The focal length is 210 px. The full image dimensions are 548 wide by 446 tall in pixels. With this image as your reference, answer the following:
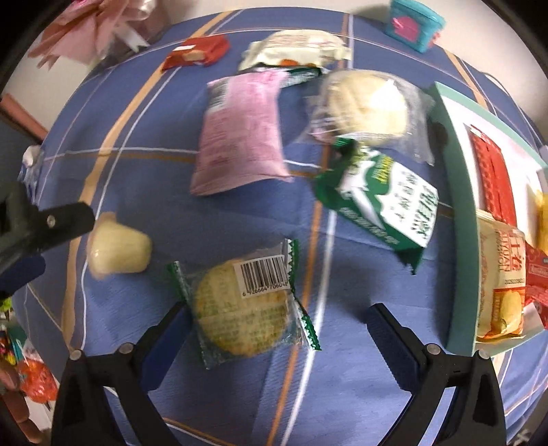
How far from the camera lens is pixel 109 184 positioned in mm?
144

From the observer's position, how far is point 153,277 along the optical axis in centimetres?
12.4

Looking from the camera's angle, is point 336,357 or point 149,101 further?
point 149,101

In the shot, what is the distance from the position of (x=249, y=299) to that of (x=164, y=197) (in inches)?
3.85

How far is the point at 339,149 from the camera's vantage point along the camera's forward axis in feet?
0.41

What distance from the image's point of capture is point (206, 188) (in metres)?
0.12

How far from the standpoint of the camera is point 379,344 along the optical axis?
0.09 metres

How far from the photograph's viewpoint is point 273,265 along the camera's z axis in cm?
10.2

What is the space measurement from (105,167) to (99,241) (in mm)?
117

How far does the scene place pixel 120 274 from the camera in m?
0.13

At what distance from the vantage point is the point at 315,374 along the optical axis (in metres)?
0.11

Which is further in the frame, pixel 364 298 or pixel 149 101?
pixel 149 101

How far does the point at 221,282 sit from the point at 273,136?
0.09 meters

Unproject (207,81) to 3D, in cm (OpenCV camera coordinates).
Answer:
(-7.0, -15.9, 15.8)

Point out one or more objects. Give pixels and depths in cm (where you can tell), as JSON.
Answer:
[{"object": "tray", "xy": [459, 220]}, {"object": "wrapped biscuit", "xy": [245, 304], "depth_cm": 9.8}]

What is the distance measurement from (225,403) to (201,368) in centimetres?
2.9

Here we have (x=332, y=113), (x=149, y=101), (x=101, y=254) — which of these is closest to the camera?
(x=101, y=254)

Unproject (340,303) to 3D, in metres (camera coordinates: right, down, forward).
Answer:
(0.036, 0.036, 0.114)
